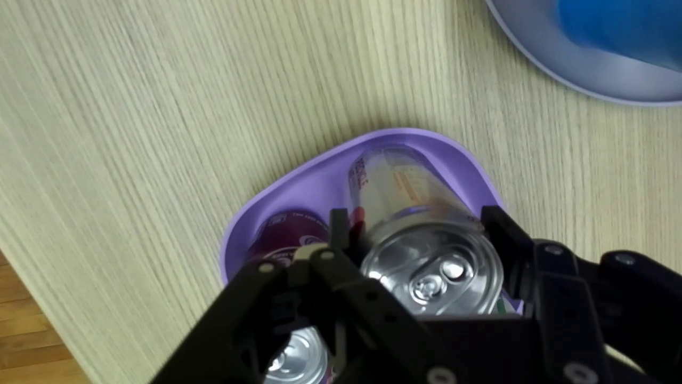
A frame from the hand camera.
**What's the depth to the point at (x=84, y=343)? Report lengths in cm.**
It's about 30.9 cm away.

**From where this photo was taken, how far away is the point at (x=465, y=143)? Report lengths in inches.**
10.1 in from the camera.

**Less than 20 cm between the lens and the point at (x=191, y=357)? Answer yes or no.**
Yes

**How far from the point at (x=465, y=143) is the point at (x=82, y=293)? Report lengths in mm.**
297 mm or so.

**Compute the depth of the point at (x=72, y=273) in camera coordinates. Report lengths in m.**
The camera is 0.285 m from the point at (x=72, y=273).

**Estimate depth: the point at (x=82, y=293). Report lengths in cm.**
Roughly 29.2 cm.

